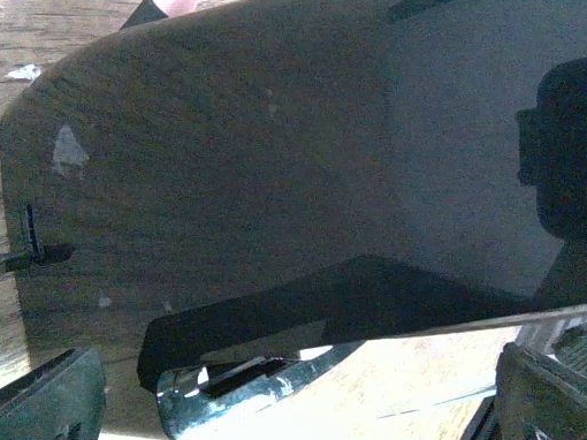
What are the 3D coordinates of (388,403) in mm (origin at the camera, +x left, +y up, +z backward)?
(-54, -104, -257)

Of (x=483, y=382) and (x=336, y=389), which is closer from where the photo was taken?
(x=336, y=389)

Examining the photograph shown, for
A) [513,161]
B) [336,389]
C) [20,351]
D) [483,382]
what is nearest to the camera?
[513,161]

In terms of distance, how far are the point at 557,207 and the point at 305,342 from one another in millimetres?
41

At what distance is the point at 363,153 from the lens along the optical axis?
0.061 meters

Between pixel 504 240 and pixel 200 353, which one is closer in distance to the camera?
pixel 504 240

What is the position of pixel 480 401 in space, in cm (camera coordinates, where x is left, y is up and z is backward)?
(-13.9, -13.5, -33.5)

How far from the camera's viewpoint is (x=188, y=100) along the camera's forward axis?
80mm

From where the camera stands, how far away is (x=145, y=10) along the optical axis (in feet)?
0.502

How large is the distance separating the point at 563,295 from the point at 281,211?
0.040m

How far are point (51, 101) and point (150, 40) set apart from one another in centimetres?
4.1

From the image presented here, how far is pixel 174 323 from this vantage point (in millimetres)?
91

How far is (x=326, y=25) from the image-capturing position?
2.44 inches

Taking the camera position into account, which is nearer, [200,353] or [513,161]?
[513,161]

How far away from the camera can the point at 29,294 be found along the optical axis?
0.430 ft

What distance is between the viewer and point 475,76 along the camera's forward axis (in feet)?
0.170

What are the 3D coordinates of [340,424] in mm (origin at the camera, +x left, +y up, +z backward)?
(-23, -103, -227)

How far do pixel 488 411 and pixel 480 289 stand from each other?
1.123 feet

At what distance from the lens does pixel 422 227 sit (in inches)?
2.29

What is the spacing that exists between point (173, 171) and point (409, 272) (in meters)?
0.048

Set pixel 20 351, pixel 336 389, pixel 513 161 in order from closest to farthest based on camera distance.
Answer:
pixel 513 161 < pixel 20 351 < pixel 336 389

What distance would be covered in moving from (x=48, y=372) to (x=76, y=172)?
4.7cm

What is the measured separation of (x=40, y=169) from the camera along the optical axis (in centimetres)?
11.7
